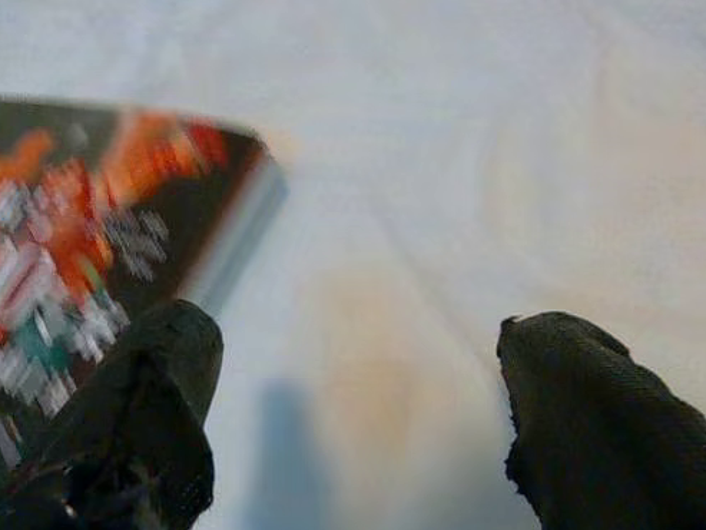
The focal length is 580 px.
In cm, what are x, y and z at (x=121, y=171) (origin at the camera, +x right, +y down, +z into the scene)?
(-7.6, -3.1, 18.6)

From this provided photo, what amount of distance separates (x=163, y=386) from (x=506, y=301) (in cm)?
9.5

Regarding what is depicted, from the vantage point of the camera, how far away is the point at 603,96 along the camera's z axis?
0.566 ft

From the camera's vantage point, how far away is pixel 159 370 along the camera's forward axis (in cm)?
7.3

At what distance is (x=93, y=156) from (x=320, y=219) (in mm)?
84

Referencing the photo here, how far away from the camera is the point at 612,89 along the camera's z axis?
173 millimetres

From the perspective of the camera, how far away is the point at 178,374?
0.076 m

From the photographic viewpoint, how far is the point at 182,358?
0.263 ft

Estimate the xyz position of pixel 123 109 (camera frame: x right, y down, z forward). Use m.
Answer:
(-0.083, -0.056, 0.205)

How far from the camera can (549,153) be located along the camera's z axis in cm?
16.6

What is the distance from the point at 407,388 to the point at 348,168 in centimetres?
7.5

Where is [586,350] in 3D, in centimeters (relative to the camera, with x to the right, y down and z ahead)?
(3.2, 1.2, 8.2)

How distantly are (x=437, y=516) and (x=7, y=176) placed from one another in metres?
0.180

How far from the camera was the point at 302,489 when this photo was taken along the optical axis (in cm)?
13.2

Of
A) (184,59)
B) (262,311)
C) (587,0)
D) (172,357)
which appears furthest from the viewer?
(184,59)

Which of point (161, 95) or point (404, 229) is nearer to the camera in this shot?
point (404, 229)

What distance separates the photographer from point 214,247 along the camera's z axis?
164mm

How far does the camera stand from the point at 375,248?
163 mm

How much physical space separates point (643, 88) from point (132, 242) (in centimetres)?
15.4

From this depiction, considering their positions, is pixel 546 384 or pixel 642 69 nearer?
pixel 546 384

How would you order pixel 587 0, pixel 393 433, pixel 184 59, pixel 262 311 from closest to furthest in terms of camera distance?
pixel 393 433 < pixel 262 311 < pixel 587 0 < pixel 184 59

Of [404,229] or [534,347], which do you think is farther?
[404,229]

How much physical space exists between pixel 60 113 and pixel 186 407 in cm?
17.9
